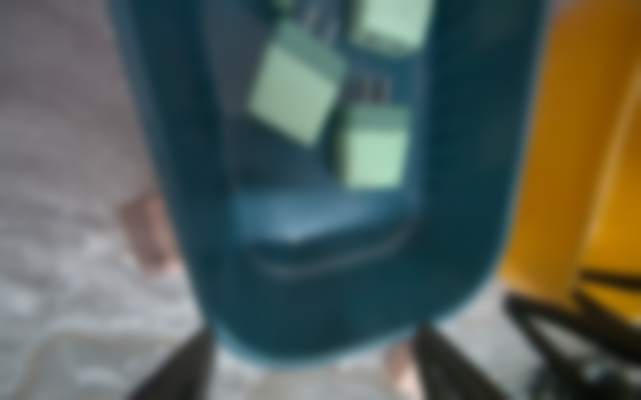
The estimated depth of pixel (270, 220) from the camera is 15 cm.
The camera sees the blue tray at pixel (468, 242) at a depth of 14 cm.
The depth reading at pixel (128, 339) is 15 cm.
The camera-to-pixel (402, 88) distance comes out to 15 cm.
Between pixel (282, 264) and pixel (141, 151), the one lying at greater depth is pixel (282, 264).
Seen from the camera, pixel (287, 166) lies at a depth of 15 cm.
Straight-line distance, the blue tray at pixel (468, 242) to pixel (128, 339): 24 cm.
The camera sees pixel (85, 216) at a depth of 13 cm.
